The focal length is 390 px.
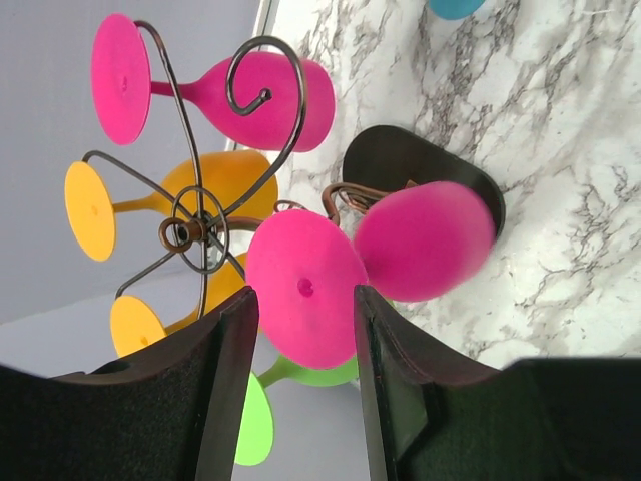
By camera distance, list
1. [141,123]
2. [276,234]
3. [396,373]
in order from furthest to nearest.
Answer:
[141,123] → [276,234] → [396,373]

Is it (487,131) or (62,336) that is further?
(62,336)

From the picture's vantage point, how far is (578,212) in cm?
39.4

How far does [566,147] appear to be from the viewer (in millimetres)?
390

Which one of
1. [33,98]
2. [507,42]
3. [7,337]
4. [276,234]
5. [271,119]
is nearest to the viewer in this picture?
[276,234]

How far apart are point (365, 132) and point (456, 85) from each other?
121 mm

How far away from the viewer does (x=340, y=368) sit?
0.975 feet

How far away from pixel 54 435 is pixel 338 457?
566 millimetres

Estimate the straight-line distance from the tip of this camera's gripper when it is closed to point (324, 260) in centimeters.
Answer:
2.2

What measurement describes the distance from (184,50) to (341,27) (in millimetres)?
224

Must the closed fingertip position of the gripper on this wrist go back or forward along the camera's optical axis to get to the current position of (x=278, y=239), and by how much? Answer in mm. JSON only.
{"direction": "forward", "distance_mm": 25}

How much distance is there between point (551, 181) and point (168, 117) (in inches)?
20.63

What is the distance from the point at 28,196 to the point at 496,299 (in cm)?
59.8

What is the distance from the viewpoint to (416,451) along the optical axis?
0.062m

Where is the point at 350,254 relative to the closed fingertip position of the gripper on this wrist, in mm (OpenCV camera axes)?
(18, -15, 12)

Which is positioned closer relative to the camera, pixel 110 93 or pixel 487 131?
pixel 110 93

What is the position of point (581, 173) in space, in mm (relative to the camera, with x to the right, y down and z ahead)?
(256, -71, 386)

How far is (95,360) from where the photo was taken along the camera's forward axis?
1.804 ft

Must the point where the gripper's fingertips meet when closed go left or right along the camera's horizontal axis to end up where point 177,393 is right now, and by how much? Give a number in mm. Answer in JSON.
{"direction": "left", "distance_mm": 18}

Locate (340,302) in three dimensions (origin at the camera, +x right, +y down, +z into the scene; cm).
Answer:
(0.7, 2.4, 16.7)

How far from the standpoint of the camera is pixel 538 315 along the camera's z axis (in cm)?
43.3

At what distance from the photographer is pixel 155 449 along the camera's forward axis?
0.199ft

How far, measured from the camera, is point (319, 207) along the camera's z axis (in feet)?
1.946

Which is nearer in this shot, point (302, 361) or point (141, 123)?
point (302, 361)

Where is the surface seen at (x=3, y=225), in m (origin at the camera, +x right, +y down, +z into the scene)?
(-0.409, -0.025, 0.496)

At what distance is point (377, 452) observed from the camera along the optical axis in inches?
3.63

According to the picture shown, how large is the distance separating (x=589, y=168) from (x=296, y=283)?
0.354 m
